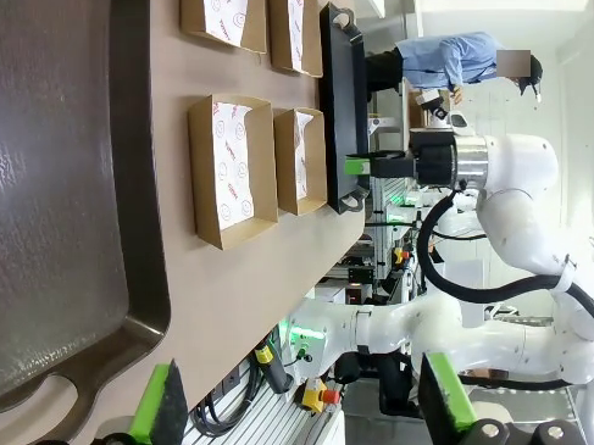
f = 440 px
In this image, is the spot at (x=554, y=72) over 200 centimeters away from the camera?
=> yes
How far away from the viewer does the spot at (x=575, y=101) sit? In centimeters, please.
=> ~382.2 centimeters
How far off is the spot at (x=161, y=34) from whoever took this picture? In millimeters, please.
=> ~349 millimeters
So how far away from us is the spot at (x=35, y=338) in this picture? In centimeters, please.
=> ~23.4 centimeters
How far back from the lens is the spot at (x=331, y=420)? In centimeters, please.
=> ~118.2 centimeters
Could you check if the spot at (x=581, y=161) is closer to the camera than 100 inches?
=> no
